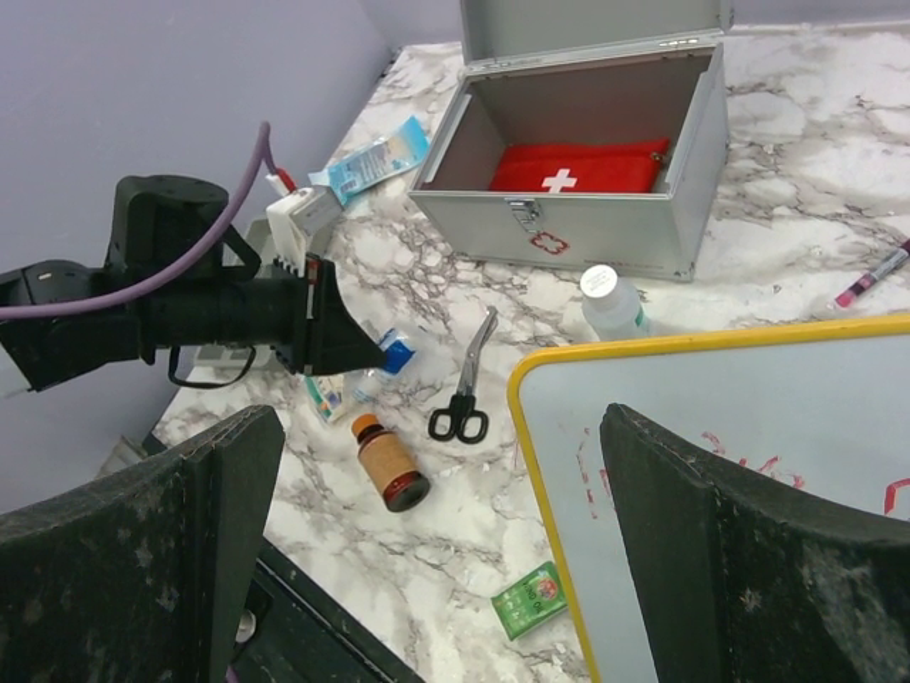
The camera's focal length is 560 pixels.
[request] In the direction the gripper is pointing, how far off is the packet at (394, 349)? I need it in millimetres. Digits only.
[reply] 265
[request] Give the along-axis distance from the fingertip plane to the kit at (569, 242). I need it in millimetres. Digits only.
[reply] 321
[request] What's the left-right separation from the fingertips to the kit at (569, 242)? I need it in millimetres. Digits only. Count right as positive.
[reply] 109
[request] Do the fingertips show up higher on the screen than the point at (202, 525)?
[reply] yes
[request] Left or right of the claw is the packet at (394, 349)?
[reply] left
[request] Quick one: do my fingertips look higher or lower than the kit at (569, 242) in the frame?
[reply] lower
